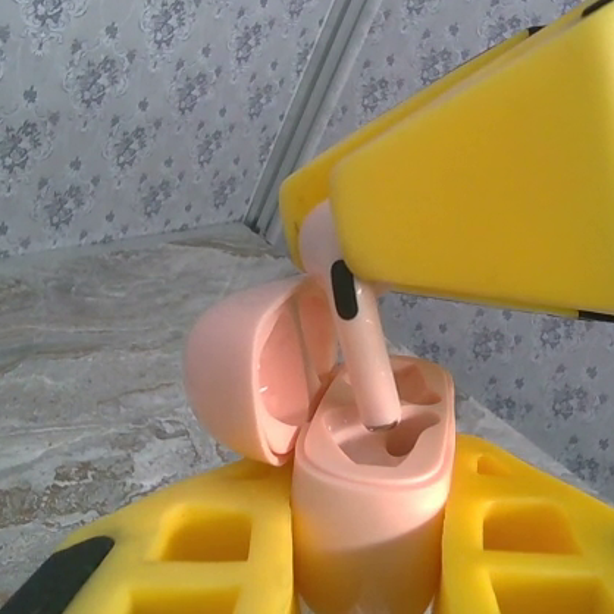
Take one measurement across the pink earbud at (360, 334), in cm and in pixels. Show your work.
True span ≈ 3.2 cm
Endpoints: (314, 210), (394, 425)
Apparent span = √((394 - 314)² + (425 - 210)²) = 229 px
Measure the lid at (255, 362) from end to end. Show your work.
True span ≈ 2.5 cm
Endpoints: (218, 440), (298, 276)
Apparent span = √((298 - 218)² + (440 - 276)²) = 182 px
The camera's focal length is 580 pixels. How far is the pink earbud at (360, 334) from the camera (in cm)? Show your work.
Depth = focal length × true span / apparent span = 580 × 3.2 / 229 = 8.1 cm
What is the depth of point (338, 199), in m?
0.073
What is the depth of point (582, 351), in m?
0.667
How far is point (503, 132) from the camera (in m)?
0.063
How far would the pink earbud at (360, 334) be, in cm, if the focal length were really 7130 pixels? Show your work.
Depth = focal length × true span / apparent span = 7130 × 3.2 / 229 = 99.6 cm
